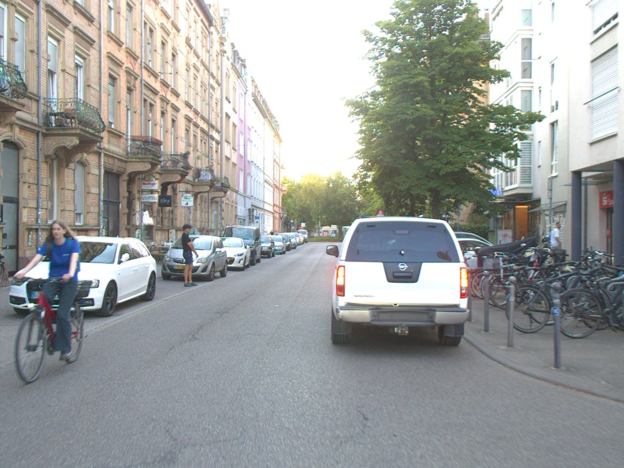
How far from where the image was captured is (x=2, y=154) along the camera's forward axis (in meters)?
17.7

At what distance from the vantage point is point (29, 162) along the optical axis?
19143mm

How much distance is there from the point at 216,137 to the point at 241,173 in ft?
45.6

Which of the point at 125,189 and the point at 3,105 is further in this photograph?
the point at 125,189

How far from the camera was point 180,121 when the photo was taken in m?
38.2

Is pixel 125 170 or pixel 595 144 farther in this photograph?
pixel 125 170

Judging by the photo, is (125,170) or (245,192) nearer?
(125,170)

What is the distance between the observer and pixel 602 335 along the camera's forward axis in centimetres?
949

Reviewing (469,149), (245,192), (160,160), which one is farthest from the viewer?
(245,192)

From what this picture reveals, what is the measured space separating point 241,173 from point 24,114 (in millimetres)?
45095

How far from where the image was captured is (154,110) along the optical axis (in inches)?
1291

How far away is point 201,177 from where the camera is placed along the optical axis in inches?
1641

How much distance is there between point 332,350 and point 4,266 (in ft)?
37.7

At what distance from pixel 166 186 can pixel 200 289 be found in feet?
58.8

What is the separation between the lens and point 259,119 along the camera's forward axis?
79967mm

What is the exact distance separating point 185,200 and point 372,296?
1211 inches

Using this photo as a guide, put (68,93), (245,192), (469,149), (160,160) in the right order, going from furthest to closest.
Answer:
1. (245,192)
2. (160,160)
3. (469,149)
4. (68,93)

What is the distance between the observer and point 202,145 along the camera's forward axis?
4544 centimetres

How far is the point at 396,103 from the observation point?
85.1ft

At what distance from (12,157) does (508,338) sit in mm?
14760

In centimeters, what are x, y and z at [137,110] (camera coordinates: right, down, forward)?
(-790, -532, 2971)

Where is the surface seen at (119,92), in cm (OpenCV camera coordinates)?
(-800, -559, 2735)

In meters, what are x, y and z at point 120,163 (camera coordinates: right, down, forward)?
(-7.94, -2.79, 27.30)
